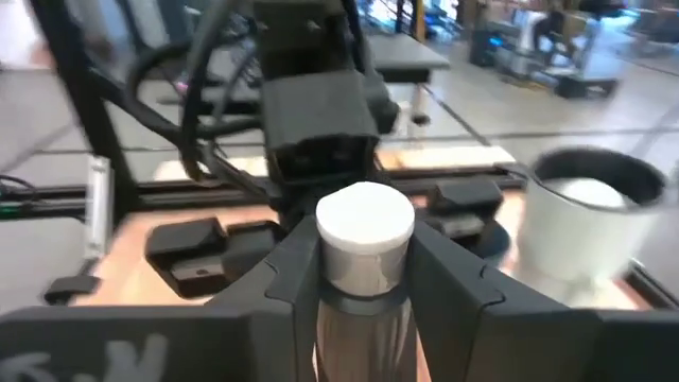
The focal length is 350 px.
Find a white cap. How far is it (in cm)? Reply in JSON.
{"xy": [366, 212], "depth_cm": 9.5}
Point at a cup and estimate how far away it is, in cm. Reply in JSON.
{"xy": [595, 189], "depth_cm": 30.8}
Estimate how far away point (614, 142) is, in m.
2.77
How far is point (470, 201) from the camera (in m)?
0.17
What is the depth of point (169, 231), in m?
0.16
